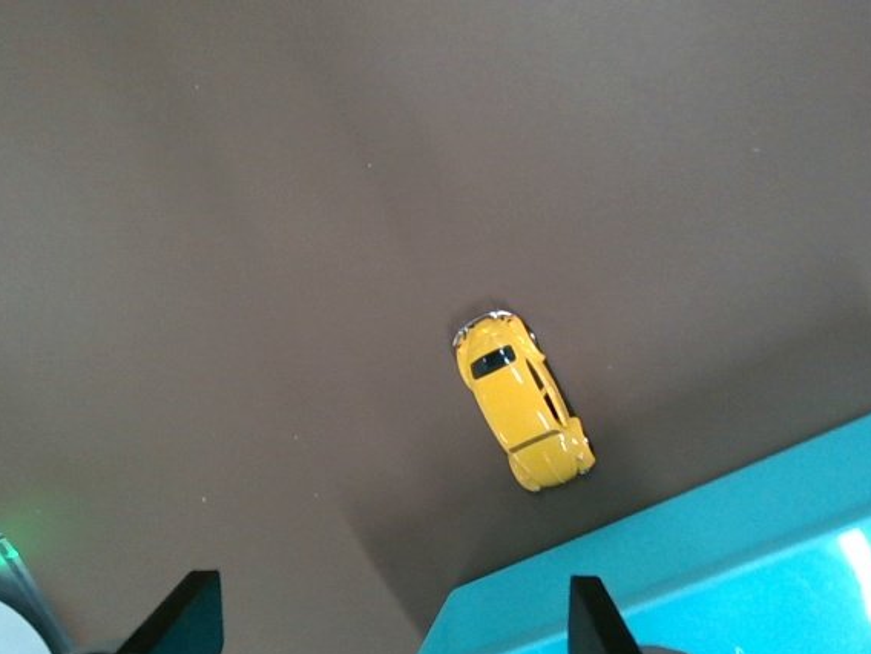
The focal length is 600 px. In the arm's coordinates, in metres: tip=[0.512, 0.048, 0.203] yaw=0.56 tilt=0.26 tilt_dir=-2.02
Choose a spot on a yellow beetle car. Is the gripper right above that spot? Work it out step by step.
Yellow beetle car: pixel (502, 364)
Where the gripper would land: (486, 399)
Gap right in the picture: about 0.008 m
Gap up in the picture: about 0.020 m
Picture right, in the arm's axes = (cos(yaw), sin(yaw)) = (cos(0.56), sin(0.56)) = (0.847, 0.531)
Picture up, in the arm's axes = (-sin(yaw), cos(yaw)) = (-0.531, 0.847)
Move = gap right * picture right + gap up * picture up = 0.008 * (0.847, 0.531) + 0.020 * (-0.531, 0.847) = (-0.004, 0.021) m
Goal = tip + move = (0.512, 0.048) + (-0.004, 0.021) = (0.508, 0.069) m
Distance to move = sqrt((-0.004)^2 + 0.021^2) = 0.021 m
Lined up (within 0.02 m)? 0.021 >= 0.02, so no
